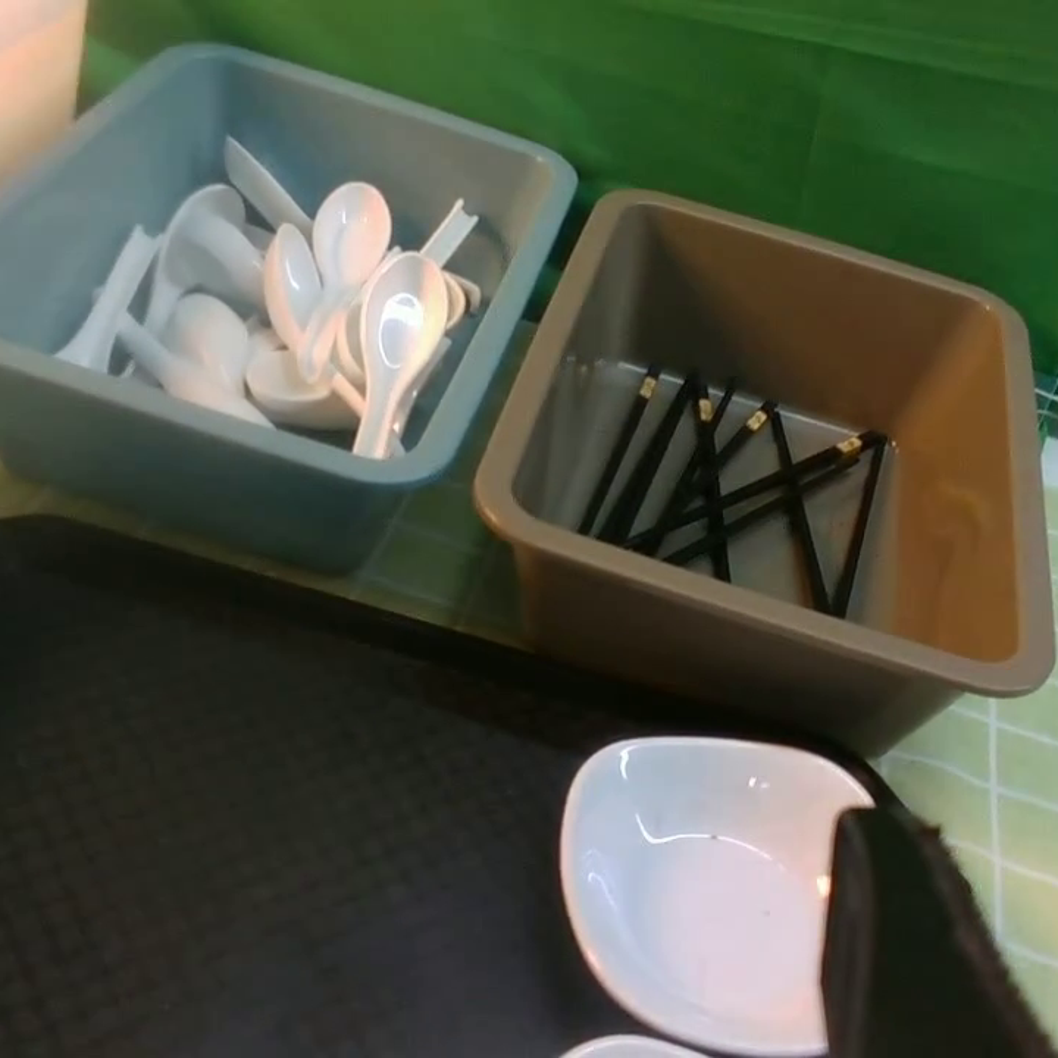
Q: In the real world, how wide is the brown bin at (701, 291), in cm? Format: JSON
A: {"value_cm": 22.9}
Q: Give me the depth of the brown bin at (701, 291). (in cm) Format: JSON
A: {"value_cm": 70.6}
